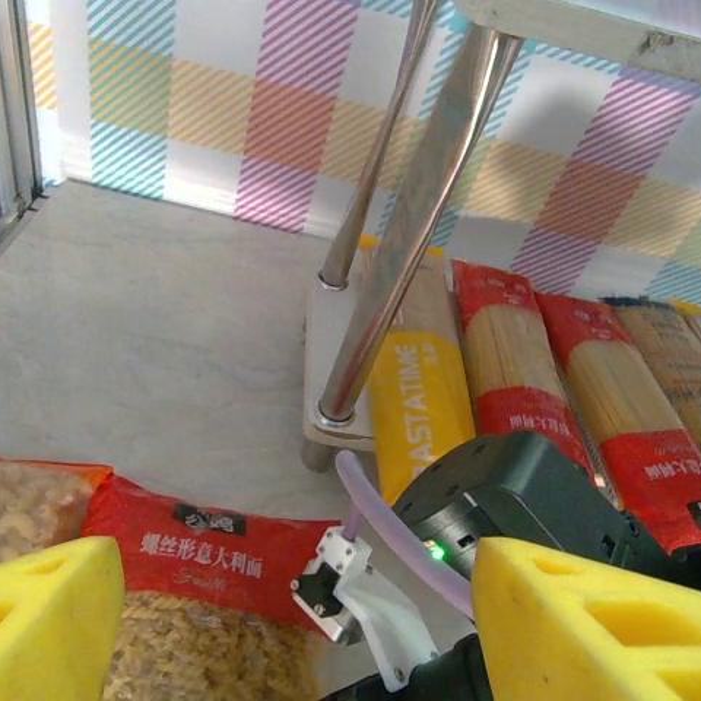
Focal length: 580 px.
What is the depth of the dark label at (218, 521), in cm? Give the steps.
Real size ≈ 4.8 cm
Endpoints: (173, 513), (246, 527)
Size in the image = sqrt((246 - 173)^2 + (527 - 513)^2) = 74 px
Distance = focal length * real size / size in the image = 580 * 4.8 / 74 = 37.6 cm
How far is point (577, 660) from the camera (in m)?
0.061
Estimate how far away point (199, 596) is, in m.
0.327
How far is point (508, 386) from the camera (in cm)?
43.4
